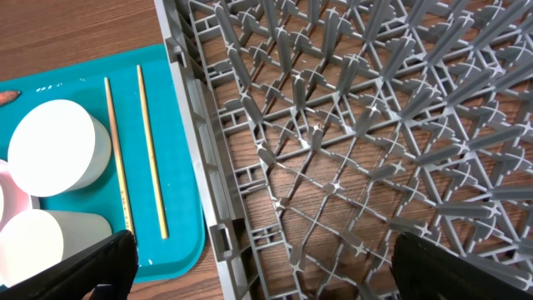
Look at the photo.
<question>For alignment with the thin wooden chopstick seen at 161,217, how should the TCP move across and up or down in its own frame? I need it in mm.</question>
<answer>You'd move 127 mm to the left and 143 mm down.</answer>
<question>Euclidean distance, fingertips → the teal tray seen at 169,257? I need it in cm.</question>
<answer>Roughly 27.4 cm.</answer>
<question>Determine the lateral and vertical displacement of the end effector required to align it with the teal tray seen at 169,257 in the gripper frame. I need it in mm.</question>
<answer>The sideways and vertical offset from the gripper's axis to the teal tray seen at 169,257 is 115 mm to the left and 183 mm down.</answer>
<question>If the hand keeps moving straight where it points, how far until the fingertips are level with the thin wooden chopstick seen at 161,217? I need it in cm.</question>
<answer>19.4 cm in the pointing direction.</answer>
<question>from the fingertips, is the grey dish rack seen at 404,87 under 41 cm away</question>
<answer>yes</answer>
